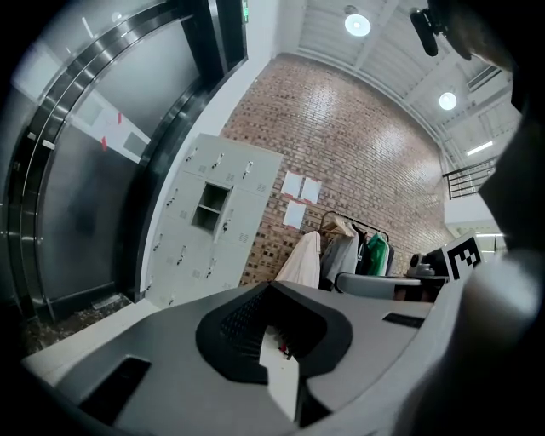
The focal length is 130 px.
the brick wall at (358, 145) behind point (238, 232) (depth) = 68 cm
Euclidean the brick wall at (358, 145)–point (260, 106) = 171 cm
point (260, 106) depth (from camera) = 166 cm
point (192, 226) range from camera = 101 cm
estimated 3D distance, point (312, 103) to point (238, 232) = 243 cm
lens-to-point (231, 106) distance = 150 cm
